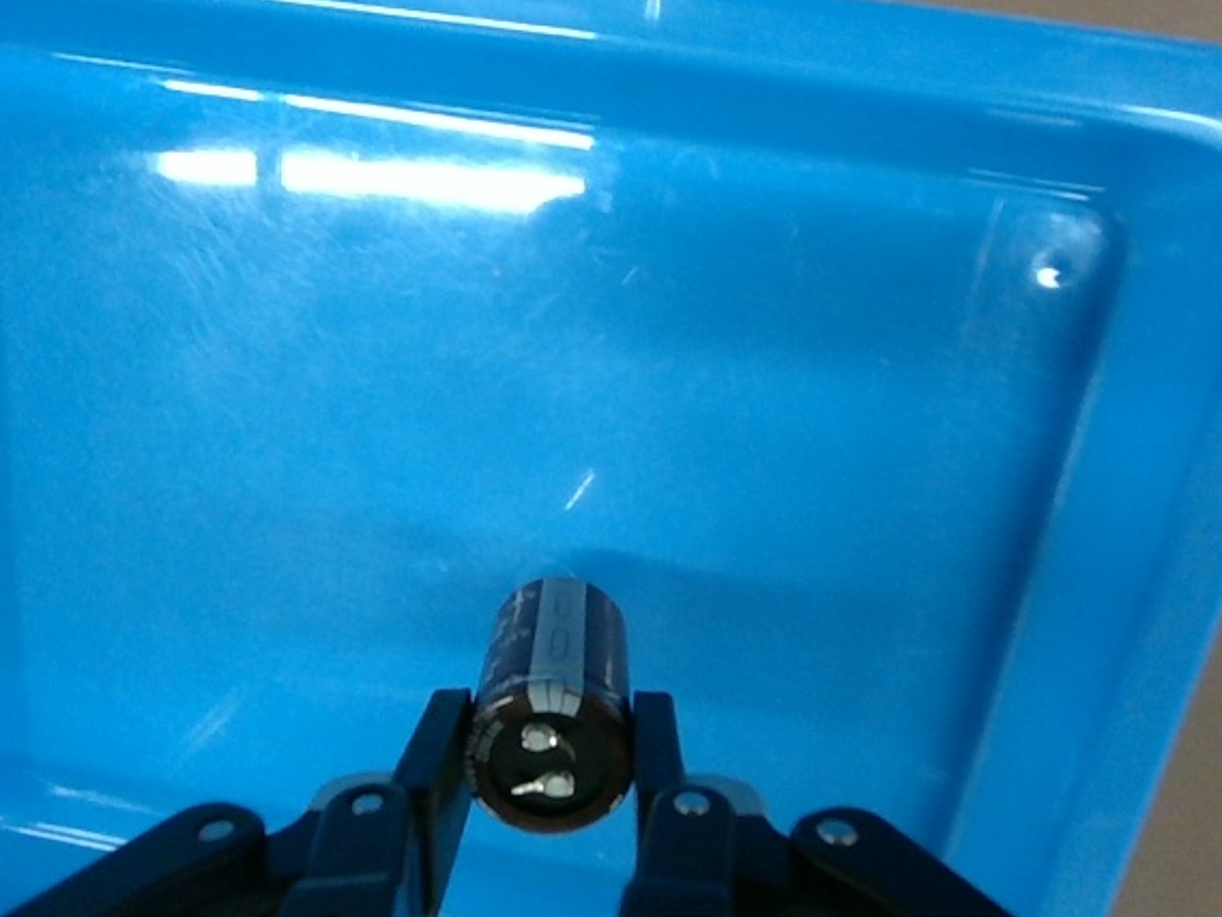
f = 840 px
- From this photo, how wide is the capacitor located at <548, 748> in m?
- The capacitor located at <548, 748> is roughly 0.026 metres across.
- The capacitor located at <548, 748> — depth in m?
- The camera is separated from the capacitor located at <548, 748> by 0.143 metres.
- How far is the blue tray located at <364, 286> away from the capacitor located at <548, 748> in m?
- A string stretched from the blue tray located at <364, 286> to the capacitor located at <548, 748> would measure 0.111 metres.
